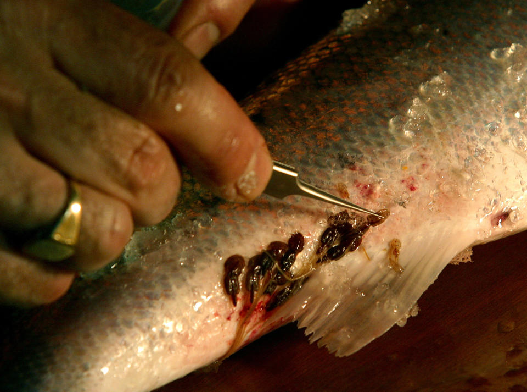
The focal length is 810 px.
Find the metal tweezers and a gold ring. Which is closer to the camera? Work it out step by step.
Metal tweezers: at (301, 188), depth ≈ 25.9 cm
Gold ring: at (58, 232), depth ≈ 21.0 cm
Depths: 21.0 < 25.9
Answer: gold ring
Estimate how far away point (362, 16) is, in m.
0.36
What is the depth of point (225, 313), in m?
0.28
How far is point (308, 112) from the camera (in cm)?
31.4
